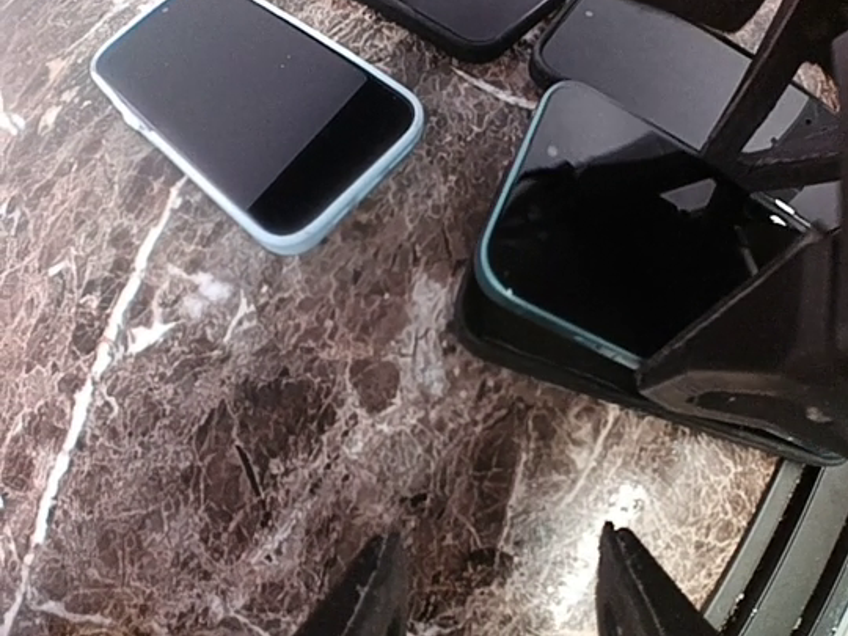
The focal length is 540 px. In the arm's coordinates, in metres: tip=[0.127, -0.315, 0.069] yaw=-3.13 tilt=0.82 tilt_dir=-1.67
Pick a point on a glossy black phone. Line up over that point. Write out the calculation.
Glossy black phone: pixel (616, 237)
Going straight down, the gripper lands at: (478, 531)
Gap right in the picture ≈ 0.034 m
Gap up in the picture ≈ 0.076 m
Picture right, in the arm's axes = (cos(yaw), sin(yaw)) = (cos(-3.13), sin(-3.13)) = (-1.000, -0.012)
Picture up, in the arm's axes = (-sin(yaw), cos(yaw)) = (0.012, -1.000)
Move = gap right × picture right + gap up × picture up = 0.034 × (-1.000, -0.012) + 0.076 × (0.012, -1.000) = (-0.033, -0.076) m
Goal = tip + move = (0.127, -0.315) + (-0.033, -0.076) = (0.094, -0.391) m
Length of the move = √((-0.033)² + (-0.076)²) = 0.083 m
Lined up already (within 0.02 m)? 0.083 ≥ 0.02, so no
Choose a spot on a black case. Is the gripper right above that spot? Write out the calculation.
Black case: pixel (476, 52)
Going straight down, the gripper lands at: (478, 531)
Gap right in the picture ≈ 0.000 m
Gap up in the picture ≈ 0.172 m
Picture right, in the arm's axes = (cos(yaw), sin(yaw)) = (cos(-3.13), sin(-3.13)) = (-1.000, -0.012)
Picture up, in the arm's axes = (-sin(yaw), cos(yaw)) = (0.012, -1.000)
Move = gap right × picture right + gap up × picture up = 0.000 × (-1.000, -0.012) + 0.172 × (0.012, -1.000) = (0.002, -0.172) m
Goal = tip + move = (0.127, -0.315) + (0.002, -0.172) = (0.129, -0.487) m
Length of the move = √(0.002² + (-0.172)²) = 0.172 m
Lined up (within 0.02 m)? 0.172 ≥ 0.02, so no
